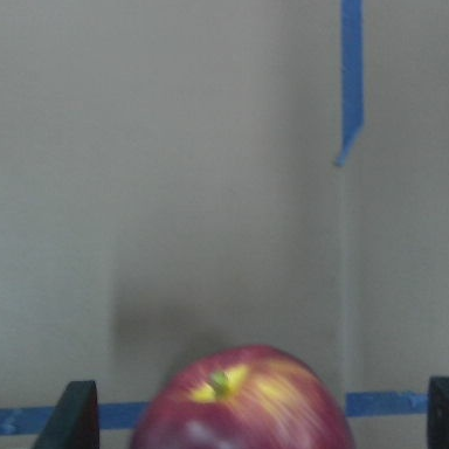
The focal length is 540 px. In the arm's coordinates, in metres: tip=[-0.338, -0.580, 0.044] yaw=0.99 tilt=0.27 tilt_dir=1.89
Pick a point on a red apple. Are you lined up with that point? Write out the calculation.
Red apple: pixel (246, 410)
Where the gripper would land: (249, 380)
Error right in the image ≈ -0.002 m
Error up in the image ≈ -0.007 m
Image right, in the arm's axes = (cos(yaw), sin(yaw)) = (cos(0.99), sin(0.99)) = (0.549, 0.836)
Image up, in the arm's axes = (-sin(yaw), cos(yaw)) = (-0.836, 0.549)
Move = error right × image right + error up × image up = -0.002 × (0.549, 0.836) + (-0.007) × (-0.836, 0.549) = (0.005, -0.006) m
Goal = tip + move = (-0.338, -0.580) + (0.005, -0.006) = (-0.333, -0.586) m
Length of the move = √(0.005² + (-0.006)²) = 0.008 m
Lined up (within 0.02 m)? 0.008 < 0.02, so yes
